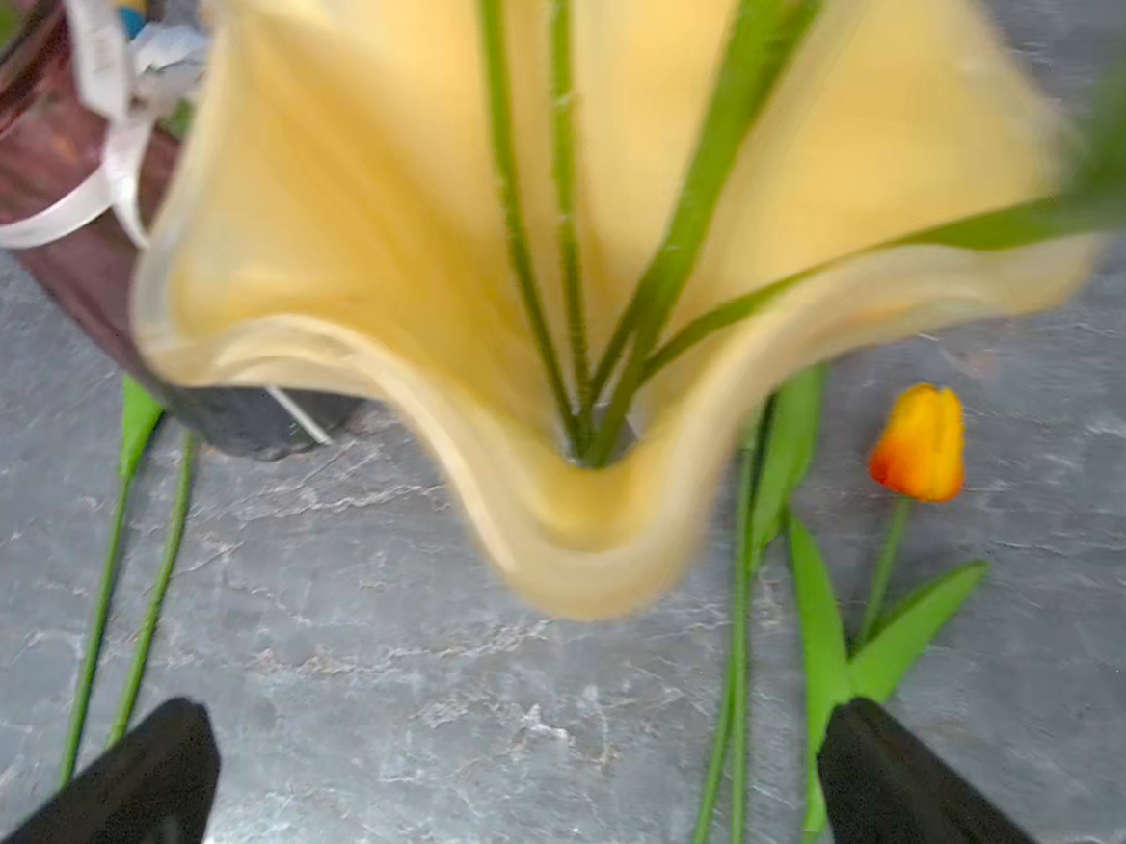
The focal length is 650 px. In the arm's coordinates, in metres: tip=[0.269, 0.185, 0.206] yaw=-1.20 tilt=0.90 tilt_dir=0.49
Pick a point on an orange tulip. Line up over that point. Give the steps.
Orange tulip: pixel (920, 442)
Spot straight below the gripper: (584, 707)
Error right in the image ≈ 0.140 m
Error up in the image ≈ 0.092 m
Image right, in the arm's axes = (cos(yaw), sin(yaw)) = (cos(-1.20), sin(-1.20)) = (0.362, -0.932)
Image up, in the arm's axes = (-sin(yaw), cos(yaw)) = (0.932, 0.362)
Move = error right × image right + error up × image up = 0.140 × (0.362, -0.932) + 0.092 × (0.932, 0.362) = (0.136, -0.097) m
New position = tip + move = (0.269, 0.185) + (0.136, -0.097) = (0.405, 0.088) m
Length of the move = √(0.136² + (-0.097)²) = 0.167 m
Lined up already (within 0.02 m)? 0.167 ≥ 0.02, so no
